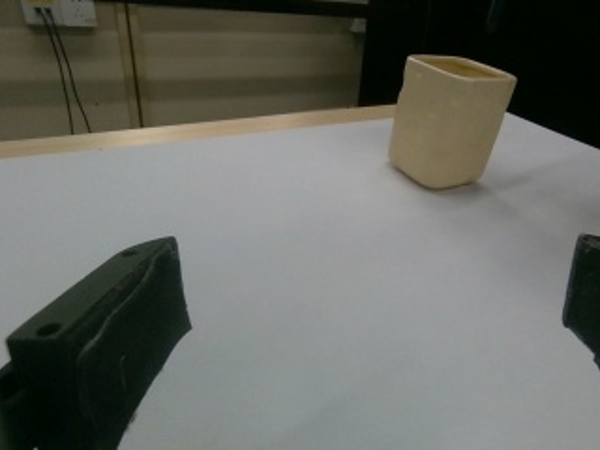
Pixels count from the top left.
Distance to the spot at pixel (308, 74) exceeds distance to the spot at pixel (197, 432) by how much (cm)?
It's 153.8 centimeters deeper.
Give me the depth of the spot at pixel (90, 413). Measure in cm.
6.3 centimeters.
How far off is the spot at pixel (370, 216) from the spot at pixel (90, 413) (cm)?
approx 29.0 centimeters
How far from the camera would you say the spot at pixel (370, 216) is (cm)?
Roughly 33.7 centimeters.
closer one? the spot at pixel (100, 156) / the spot at pixel (284, 336)
The spot at pixel (284, 336) is the nearer one.
